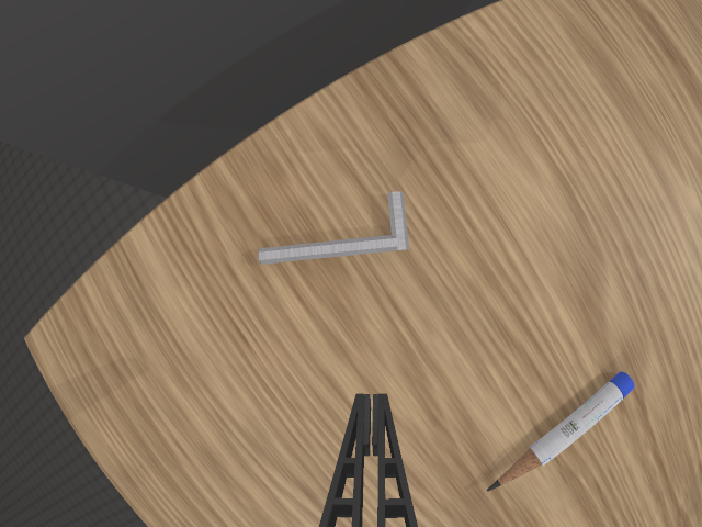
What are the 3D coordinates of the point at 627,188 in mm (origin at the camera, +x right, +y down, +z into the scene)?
(189, -52, 212)

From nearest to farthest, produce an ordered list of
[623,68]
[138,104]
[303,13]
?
[623,68], [138,104], [303,13]

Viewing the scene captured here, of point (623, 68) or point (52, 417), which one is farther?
point (52, 417)

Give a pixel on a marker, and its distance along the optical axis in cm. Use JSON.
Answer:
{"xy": [569, 428], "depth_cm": 20.0}

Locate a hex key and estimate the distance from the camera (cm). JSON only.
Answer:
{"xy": [347, 245], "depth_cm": 20.9}

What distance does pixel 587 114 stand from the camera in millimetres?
213

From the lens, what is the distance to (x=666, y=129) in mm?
211

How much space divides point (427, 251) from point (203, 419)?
17.4 cm

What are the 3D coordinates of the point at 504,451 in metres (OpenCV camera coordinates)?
(0.097, 0.123, 0.215)

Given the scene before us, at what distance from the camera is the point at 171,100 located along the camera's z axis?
0.479 metres

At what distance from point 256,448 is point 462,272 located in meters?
0.167

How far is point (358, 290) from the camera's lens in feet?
0.713

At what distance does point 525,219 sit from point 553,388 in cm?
11.0

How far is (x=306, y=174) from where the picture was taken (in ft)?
0.715

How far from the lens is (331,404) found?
8.57 inches

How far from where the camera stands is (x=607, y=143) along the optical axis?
0.213 m

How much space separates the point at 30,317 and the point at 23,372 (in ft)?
0.820

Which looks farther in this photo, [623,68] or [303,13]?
[303,13]

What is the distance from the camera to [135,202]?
113.1 cm
